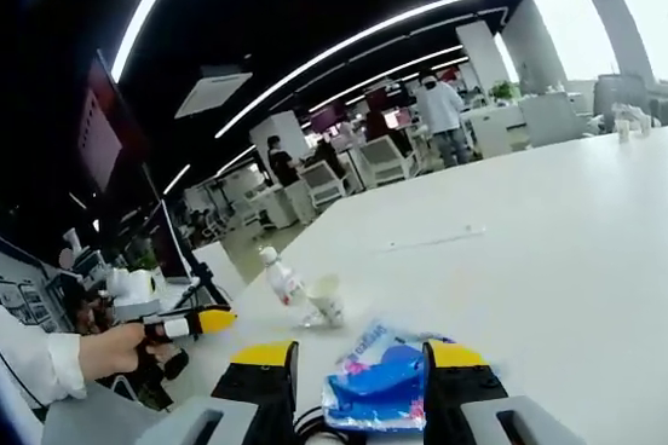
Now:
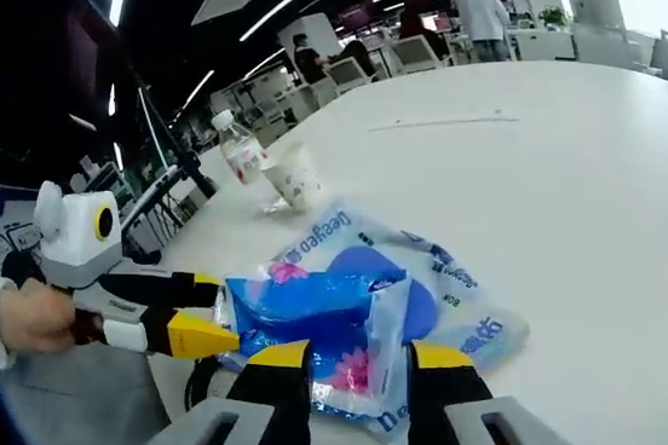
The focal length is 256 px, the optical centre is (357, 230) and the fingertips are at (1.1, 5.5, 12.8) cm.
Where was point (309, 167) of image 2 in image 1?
[342, 294]
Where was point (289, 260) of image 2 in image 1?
[351, 360]
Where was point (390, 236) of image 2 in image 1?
[416, 336]
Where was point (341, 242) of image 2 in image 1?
[384, 344]
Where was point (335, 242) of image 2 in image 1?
[380, 345]
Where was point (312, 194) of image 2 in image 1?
[348, 313]
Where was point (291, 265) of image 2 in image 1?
[355, 363]
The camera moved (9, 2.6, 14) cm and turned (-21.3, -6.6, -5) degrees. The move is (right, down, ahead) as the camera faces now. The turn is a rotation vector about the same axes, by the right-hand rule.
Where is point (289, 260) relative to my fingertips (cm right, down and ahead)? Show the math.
In image 1: (351, 360)
Lens distortion: small
Corrected for the turn = (351, 360) rotated by (21.3, 6.6, 5) degrees = (374, 256)
Parallax in x = 374 - 289 = 85 px
Pixels from centre = 374 - 357 = 17 px
Depth = (focal length * move right - pixels from centre * move ahead) / parallax = (256 * 9 - 17 * 14) / 85 = (2304 - 238) / 85 = 2066 / 85 = 24.3 cm
Right of the camera: about -6.6 cm
Down from the camera: about 2.9 cm
Offset = (right, down, depth) - fingertips = (-6.6, 2.9, 24.3) - (1.1, 5.5, 12.8) = (-7.7, -2.6, 11.5) cm
Between the fingers? no
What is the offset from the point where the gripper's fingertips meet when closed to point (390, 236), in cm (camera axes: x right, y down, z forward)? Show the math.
In image 1: (416, 336)
Lens distortion: too large to triangulate
Depth: about 23.0 cm
Right of the camera = (x - centre x) * depth / focal length = (390 - 357) * 23.0 / 256 = 3.0 cm
Down from the camera = (y - centre y) * depth / focal length = (236 - 230) * 23.0 / 256 = 0.5 cm
Offset = (right, down, depth) - fingertips = (3.0, 0.5, 23.0) - (1.1, 5.5, 12.8) = (1.9, -5.0, 10.2) cm
Between the fingers? no
